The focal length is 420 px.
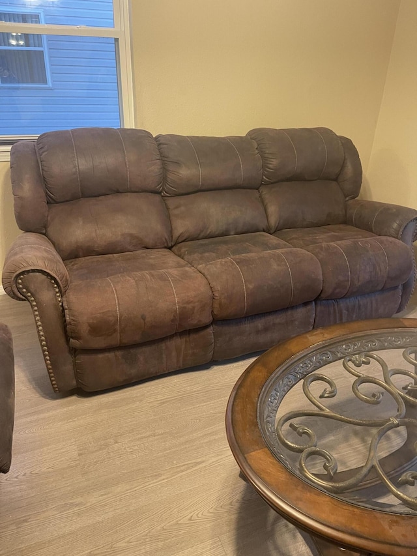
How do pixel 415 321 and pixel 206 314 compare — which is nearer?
pixel 415 321

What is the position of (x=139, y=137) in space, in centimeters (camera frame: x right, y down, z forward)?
(-38, -77, 233)

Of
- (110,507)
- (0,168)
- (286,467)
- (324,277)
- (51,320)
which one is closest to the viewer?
(286,467)

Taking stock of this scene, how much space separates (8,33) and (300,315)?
7.35ft

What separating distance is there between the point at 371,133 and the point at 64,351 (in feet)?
9.58

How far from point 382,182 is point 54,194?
2520 millimetres

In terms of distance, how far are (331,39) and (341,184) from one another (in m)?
1.04

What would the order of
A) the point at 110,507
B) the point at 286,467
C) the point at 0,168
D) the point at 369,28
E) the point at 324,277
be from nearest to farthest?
the point at 286,467 < the point at 110,507 < the point at 324,277 < the point at 0,168 < the point at 369,28

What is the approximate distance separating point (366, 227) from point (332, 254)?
643mm

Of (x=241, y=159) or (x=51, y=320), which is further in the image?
(x=241, y=159)

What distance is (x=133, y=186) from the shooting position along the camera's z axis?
2297mm

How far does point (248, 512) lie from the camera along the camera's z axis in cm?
138

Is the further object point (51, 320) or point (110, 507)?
point (51, 320)

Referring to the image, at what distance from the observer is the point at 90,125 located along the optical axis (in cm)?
276

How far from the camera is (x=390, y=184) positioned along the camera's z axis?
3297mm

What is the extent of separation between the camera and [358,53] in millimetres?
3074

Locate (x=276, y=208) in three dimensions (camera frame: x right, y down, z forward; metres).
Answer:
(0.42, -0.42, 2.59)

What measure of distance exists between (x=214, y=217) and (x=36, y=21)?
1.49 meters

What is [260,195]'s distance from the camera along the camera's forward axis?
8.64ft

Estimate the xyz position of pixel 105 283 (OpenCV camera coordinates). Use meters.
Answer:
(-0.43, 0.02, 1.75)

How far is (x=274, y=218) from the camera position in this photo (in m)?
2.59

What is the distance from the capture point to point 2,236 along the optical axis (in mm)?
2613

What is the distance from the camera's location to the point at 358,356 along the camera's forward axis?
1387 mm
